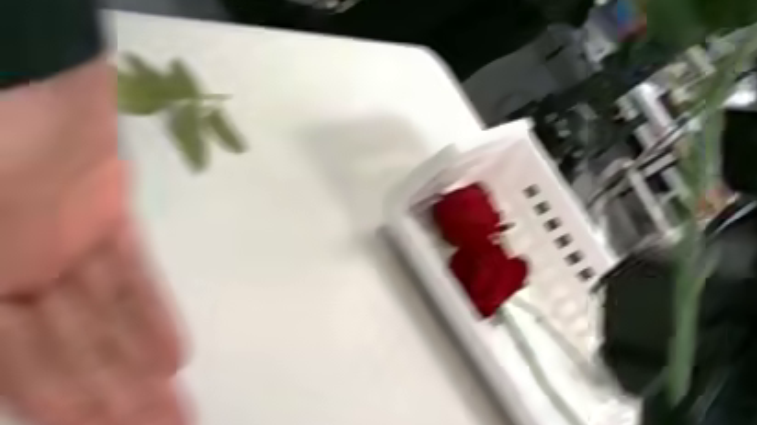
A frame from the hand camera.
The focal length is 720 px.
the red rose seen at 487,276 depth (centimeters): 72.0
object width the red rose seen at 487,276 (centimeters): 6.8
